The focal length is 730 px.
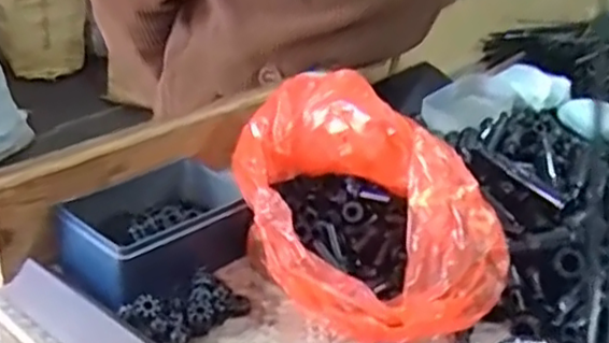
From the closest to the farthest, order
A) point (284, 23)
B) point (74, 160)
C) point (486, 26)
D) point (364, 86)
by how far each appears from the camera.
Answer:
point (74, 160) < point (364, 86) < point (284, 23) < point (486, 26)

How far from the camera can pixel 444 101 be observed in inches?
34.02

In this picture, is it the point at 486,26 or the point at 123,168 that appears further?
the point at 486,26

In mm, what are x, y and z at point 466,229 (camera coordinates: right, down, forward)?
(132, 47, 601)

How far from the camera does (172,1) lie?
84.0 centimetres

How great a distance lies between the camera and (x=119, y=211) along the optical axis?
64.7cm

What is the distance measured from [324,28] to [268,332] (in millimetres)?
373

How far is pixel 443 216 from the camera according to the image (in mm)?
612

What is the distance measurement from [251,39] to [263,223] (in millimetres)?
268

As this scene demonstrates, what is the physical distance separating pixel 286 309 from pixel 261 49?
12.63 inches

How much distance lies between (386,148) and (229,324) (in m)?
0.202

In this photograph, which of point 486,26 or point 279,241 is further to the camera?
point 486,26

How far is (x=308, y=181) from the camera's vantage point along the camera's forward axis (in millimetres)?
684

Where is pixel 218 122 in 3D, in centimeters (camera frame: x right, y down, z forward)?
(-8.4, -4.8, 70.9)

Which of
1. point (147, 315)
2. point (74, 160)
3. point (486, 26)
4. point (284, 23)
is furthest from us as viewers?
point (486, 26)

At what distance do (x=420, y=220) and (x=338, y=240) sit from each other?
74mm

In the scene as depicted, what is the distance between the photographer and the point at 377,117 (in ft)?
2.062

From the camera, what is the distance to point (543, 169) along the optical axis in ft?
2.285

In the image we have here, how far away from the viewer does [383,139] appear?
0.632 m

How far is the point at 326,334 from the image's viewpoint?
22.47 inches

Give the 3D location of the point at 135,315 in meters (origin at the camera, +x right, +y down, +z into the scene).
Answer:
(-0.128, 0.109, 0.542)

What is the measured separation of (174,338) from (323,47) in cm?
40.9

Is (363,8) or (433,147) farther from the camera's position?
(363,8)
